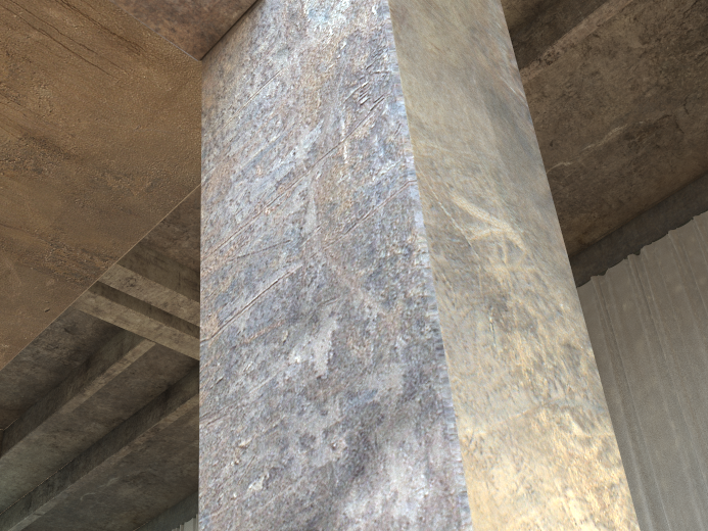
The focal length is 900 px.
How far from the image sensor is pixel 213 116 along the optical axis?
8.83 ft

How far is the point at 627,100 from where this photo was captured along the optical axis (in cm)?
1106

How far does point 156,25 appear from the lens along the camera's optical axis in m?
2.81

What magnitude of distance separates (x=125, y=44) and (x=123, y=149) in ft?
1.64

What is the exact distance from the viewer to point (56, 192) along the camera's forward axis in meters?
4.00

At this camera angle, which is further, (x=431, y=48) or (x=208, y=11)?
(x=208, y=11)

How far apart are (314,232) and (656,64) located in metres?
9.62

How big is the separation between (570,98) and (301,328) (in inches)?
381

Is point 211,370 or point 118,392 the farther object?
point 118,392

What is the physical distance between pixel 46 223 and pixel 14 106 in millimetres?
628

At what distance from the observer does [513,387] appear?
5.61 ft

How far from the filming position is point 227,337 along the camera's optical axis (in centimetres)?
214

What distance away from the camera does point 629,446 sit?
10820 mm

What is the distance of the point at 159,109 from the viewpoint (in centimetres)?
371

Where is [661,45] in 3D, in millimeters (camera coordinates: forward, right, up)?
(10505, 3479, 2456)

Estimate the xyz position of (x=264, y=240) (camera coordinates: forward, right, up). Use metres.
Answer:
(2.20, -0.21, 0.06)

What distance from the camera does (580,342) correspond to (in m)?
2.07

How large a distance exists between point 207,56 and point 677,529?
8.87 meters

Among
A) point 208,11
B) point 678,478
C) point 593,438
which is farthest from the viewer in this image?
point 678,478

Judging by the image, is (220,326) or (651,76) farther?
(651,76)

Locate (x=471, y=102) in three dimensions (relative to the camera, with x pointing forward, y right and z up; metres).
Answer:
(2.33, 0.30, 0.40)

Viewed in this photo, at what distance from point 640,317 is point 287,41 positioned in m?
9.97

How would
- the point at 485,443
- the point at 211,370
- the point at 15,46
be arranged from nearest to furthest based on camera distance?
the point at 485,443 → the point at 211,370 → the point at 15,46
